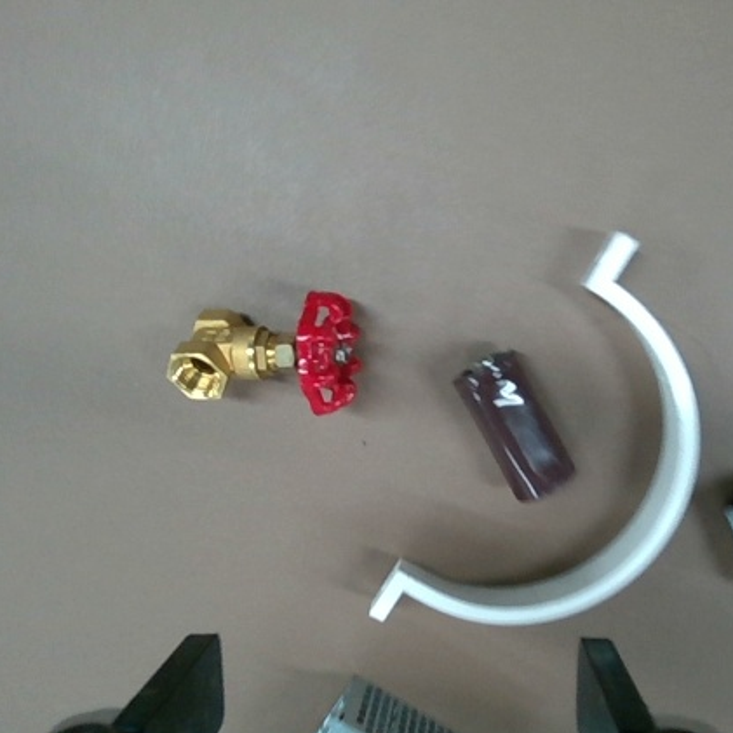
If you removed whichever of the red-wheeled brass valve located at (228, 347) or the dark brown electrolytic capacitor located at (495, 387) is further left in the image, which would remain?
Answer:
the dark brown electrolytic capacitor
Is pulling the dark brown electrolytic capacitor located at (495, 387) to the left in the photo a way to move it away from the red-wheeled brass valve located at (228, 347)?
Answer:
no
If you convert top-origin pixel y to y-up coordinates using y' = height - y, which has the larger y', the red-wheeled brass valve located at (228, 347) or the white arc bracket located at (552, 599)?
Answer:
the red-wheeled brass valve
